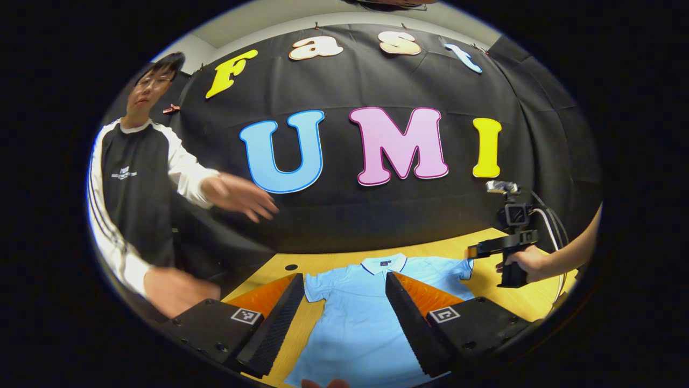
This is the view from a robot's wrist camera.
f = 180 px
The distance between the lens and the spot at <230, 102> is 493 mm.
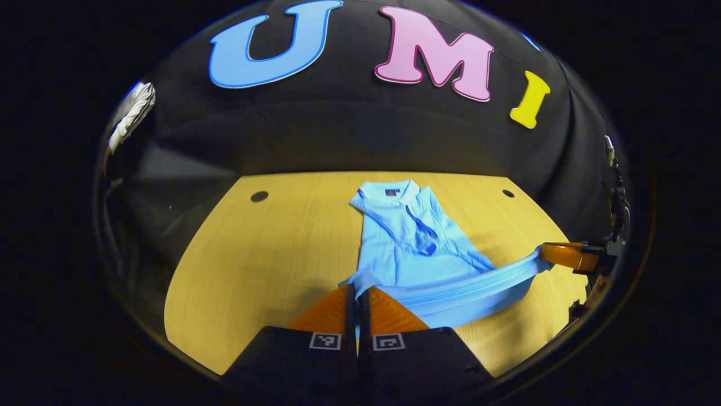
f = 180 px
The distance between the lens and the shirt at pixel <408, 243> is 317 mm.
